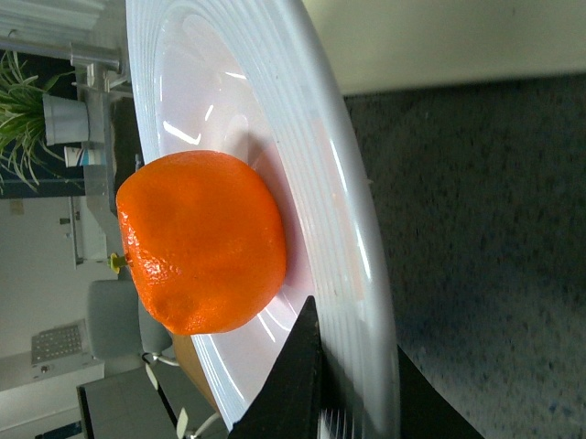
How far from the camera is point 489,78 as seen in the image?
0.483 ft

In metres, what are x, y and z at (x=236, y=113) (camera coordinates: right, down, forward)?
(-0.023, -0.045, 0.148)

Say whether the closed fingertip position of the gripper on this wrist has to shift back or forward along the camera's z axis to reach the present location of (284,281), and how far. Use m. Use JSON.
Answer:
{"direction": "forward", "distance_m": 0.055}

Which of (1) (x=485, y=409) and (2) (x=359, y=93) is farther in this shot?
(2) (x=359, y=93)

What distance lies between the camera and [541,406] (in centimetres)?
14.9

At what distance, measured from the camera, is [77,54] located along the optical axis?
28.63 inches

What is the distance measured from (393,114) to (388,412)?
167 millimetres

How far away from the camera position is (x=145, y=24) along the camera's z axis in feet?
0.471

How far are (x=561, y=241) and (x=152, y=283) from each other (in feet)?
0.488

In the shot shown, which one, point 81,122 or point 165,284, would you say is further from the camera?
point 81,122

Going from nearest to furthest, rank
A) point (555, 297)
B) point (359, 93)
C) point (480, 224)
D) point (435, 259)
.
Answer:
1. point (555, 297)
2. point (480, 224)
3. point (435, 259)
4. point (359, 93)

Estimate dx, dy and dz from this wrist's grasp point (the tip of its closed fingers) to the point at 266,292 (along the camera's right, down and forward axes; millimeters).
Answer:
(-17, 2, 33)

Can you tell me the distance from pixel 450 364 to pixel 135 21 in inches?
8.44

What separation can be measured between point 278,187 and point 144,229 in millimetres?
48

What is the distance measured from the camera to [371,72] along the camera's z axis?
7.89 inches

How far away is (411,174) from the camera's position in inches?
7.50

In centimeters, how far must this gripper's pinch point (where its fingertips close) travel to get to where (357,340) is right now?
3.6

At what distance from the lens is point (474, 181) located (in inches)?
6.40

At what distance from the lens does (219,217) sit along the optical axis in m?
0.121

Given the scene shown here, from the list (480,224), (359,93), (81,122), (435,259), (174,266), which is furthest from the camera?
(81,122)

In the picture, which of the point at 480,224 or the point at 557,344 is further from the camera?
the point at 480,224

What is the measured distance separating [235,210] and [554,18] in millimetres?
131

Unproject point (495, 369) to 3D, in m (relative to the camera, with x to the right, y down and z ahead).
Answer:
(0.092, 0.066, 0.163)

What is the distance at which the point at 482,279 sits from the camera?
0.164 m

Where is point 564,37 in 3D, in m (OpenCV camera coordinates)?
(0.094, -0.064, 0.125)

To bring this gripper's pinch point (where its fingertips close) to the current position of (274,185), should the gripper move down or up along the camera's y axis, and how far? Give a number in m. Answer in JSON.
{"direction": "up", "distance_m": 0.037}

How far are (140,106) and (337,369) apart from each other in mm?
184
